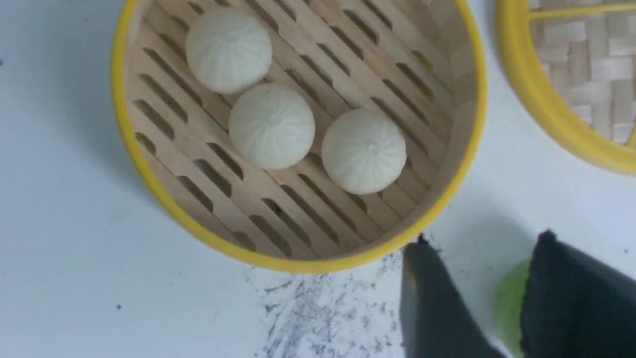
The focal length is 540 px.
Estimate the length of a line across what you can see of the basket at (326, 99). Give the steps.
Physical size ≈ 21.2 cm
Endpoints: (113, 99), (485, 99)
Size in the image = 485 − 113 = 372 px
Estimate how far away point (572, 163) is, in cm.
39.0
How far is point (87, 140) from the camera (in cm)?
36.4
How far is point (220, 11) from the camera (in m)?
0.319
